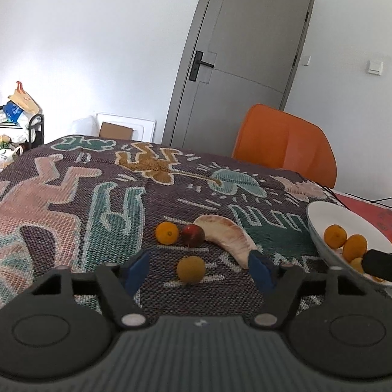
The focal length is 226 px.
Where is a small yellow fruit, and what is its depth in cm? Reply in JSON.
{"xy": [190, 269], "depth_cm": 19.1}
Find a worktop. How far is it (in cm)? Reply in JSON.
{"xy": [51, 210], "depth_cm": 21.9}
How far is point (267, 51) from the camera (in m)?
1.408
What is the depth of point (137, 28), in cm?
120.2
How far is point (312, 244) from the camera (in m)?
0.300
